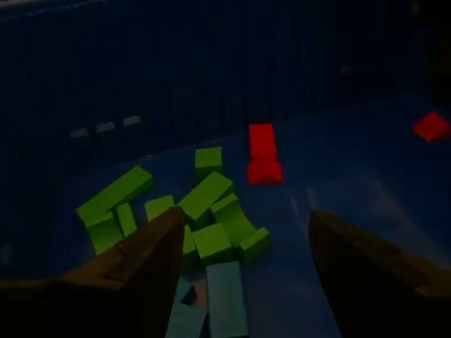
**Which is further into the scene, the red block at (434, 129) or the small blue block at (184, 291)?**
The red block.

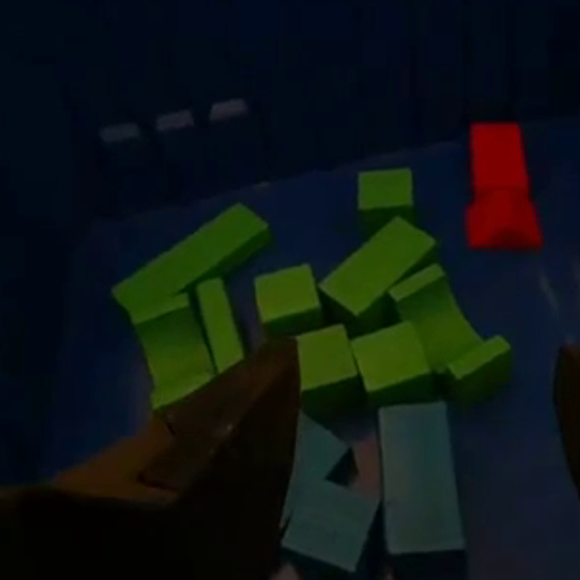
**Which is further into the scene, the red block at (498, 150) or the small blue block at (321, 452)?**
The red block.

